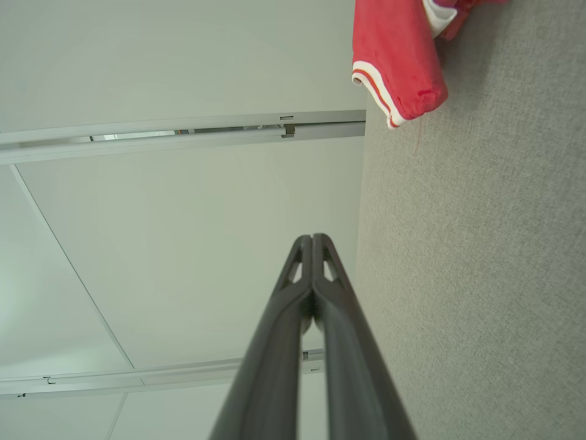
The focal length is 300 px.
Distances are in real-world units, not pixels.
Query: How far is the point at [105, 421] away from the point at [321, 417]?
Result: about 79.7 centimetres
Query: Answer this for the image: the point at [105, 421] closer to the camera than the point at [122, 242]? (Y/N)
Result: N
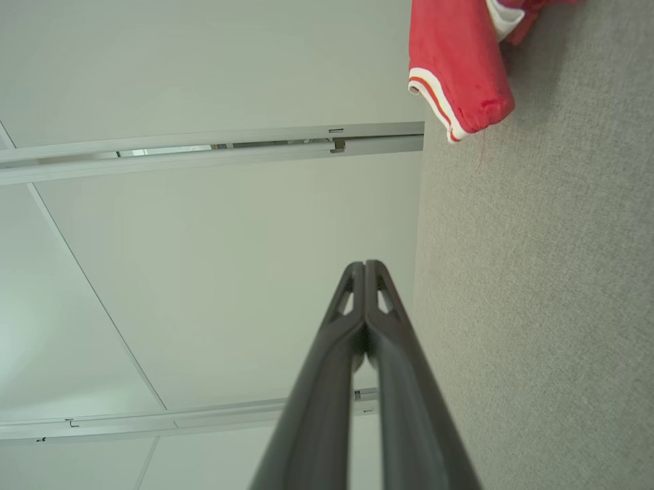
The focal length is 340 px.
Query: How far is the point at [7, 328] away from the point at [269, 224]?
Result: about 84.5 centimetres
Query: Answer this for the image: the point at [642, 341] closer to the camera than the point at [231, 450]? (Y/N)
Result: Y
